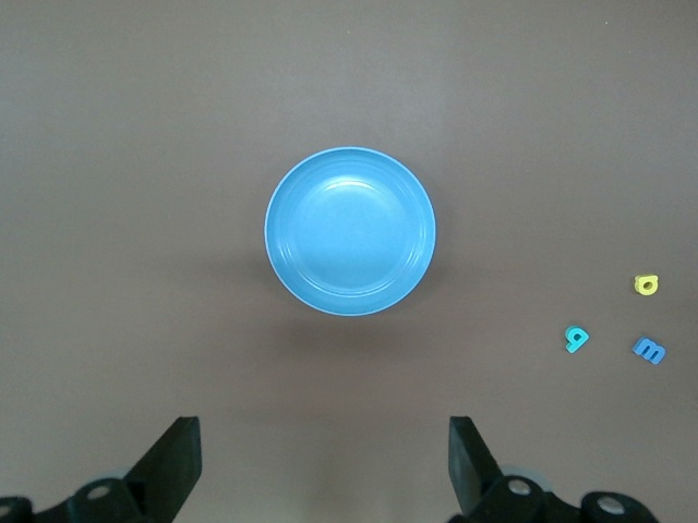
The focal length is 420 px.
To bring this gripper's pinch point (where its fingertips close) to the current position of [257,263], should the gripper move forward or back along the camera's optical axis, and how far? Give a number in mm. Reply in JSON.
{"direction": "forward", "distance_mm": 358}

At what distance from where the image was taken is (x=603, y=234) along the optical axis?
1.686 ft

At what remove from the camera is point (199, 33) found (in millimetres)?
471

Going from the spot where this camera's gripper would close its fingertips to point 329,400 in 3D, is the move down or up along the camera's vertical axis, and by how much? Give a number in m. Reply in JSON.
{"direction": "down", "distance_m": 0.115}

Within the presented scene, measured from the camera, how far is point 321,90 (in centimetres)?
48.3

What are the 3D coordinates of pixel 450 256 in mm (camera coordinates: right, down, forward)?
(121, -12, 520)

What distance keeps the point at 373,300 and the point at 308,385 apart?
148 millimetres

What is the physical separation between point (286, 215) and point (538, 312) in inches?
13.27

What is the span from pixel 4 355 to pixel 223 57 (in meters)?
0.475

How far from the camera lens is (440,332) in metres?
0.540

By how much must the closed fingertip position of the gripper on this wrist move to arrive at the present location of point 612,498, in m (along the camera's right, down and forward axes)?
(0.070, -0.008, -0.067)

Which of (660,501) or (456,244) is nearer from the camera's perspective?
(456,244)

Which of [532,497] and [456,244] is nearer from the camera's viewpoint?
[532,497]

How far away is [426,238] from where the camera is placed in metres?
0.499

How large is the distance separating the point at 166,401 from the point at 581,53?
2.180ft

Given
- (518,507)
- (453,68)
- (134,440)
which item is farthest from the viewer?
(134,440)

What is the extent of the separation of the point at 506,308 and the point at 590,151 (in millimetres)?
211

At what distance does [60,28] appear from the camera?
1.542 ft

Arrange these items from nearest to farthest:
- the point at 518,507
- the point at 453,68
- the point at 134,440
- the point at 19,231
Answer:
the point at 518,507, the point at 453,68, the point at 19,231, the point at 134,440

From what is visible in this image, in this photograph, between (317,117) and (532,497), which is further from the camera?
(317,117)

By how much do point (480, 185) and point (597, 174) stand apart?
14.0 cm

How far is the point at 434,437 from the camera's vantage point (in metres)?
0.568

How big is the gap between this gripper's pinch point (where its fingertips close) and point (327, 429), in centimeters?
43.3

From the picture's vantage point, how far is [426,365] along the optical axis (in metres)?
0.548

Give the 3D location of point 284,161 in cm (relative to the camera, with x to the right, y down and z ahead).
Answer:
(-8.1, -12.3, 49.8)

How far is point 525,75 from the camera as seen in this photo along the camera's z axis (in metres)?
0.479

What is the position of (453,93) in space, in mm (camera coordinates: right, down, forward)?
(115, -199, 483)
